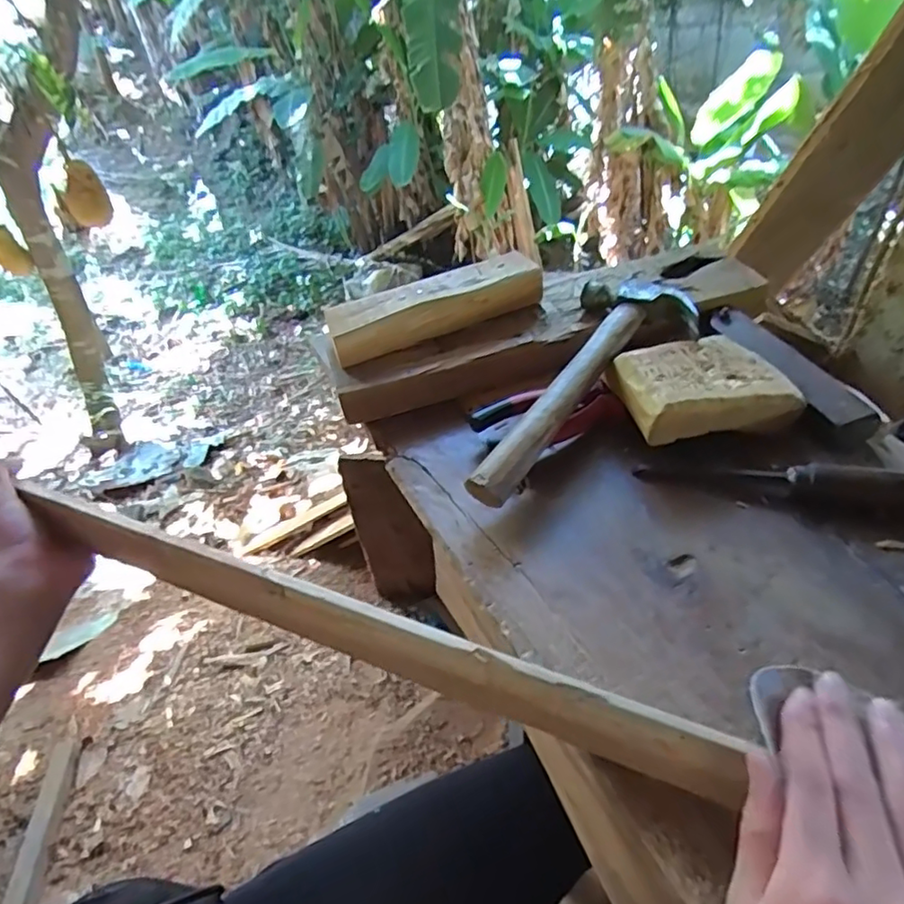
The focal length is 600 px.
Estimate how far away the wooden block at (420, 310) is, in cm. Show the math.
Opposite edges: (330, 340), (542, 270)
Real size ≈ 22.2 cm
Size in pixels = √((542 − 330)² + (340 − 270)²) = 223 px
Distance = focal length × real size ÷ size in pixels = 600 × 22.2 ÷ 223 = 59.7 cm
